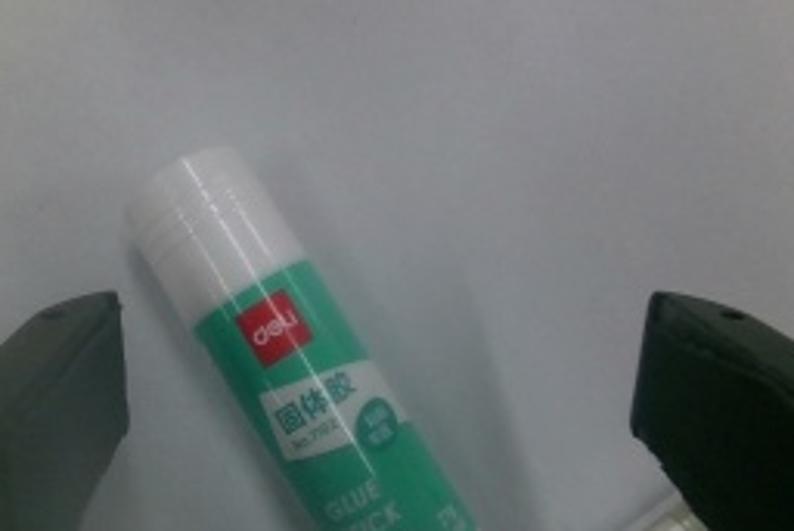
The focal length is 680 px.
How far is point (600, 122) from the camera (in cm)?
15.2
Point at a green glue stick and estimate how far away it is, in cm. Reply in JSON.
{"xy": [215, 240], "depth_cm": 11.6}
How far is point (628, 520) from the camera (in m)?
0.137
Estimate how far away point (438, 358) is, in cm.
14.0
